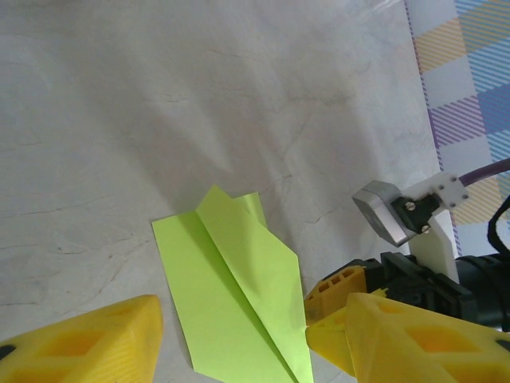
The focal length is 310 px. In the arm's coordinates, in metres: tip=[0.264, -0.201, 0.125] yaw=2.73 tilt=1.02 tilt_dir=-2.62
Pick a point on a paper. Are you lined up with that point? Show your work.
Paper: pixel (233, 275)
Where the gripper would land if lowered vertically: (112, 302)
Offset right in the picture: about 0.081 m
Offset up in the picture: about 0.016 m
Picture right, in the arm's axes = (cos(yaw), sin(yaw)) = (cos(2.73), sin(2.73)) = (-0.916, 0.400)
Picture up, in the arm's axes = (-sin(yaw), cos(yaw)) = (-0.400, -0.916)
Move = offset right * picture right + offset up * picture up = 0.081 * (-0.916, 0.400) + 0.016 * (-0.400, -0.916) = (-0.081, 0.018) m
Goal = tip + move = (0.264, -0.201) + (-0.081, 0.018) = (0.183, -0.183) m
Length of the move = sqrt((-0.081)^2 + 0.018^2) = 0.083 m
Lined up (within 0.02 m)? 0.083 >= 0.02, so no
